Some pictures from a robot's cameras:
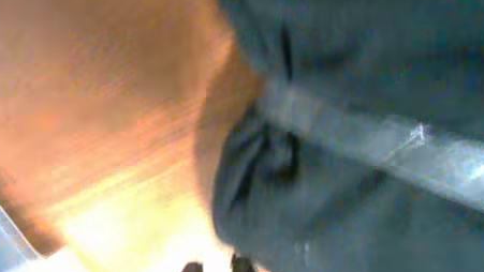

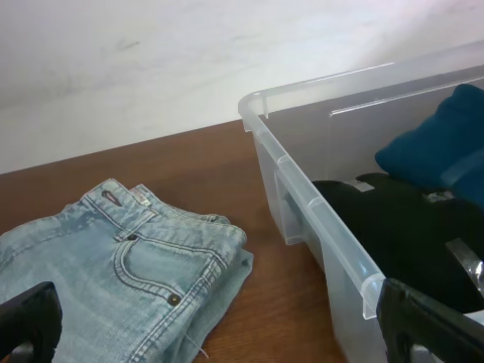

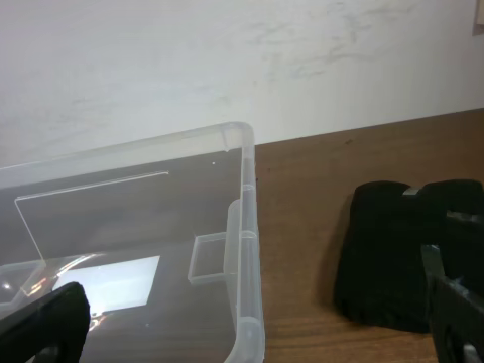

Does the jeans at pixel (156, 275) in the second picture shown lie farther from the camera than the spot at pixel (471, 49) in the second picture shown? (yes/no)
no
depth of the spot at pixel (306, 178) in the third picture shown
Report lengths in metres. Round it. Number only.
0.49
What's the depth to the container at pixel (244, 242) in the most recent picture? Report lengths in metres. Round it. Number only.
0.19
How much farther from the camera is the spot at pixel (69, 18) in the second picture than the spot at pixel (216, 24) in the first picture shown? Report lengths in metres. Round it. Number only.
0.36
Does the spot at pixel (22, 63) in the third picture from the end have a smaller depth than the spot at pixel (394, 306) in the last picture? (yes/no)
yes
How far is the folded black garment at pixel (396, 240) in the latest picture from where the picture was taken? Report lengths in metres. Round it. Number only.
0.28
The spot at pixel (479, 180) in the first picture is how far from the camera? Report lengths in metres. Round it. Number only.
0.13
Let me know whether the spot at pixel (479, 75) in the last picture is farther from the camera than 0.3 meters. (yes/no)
yes
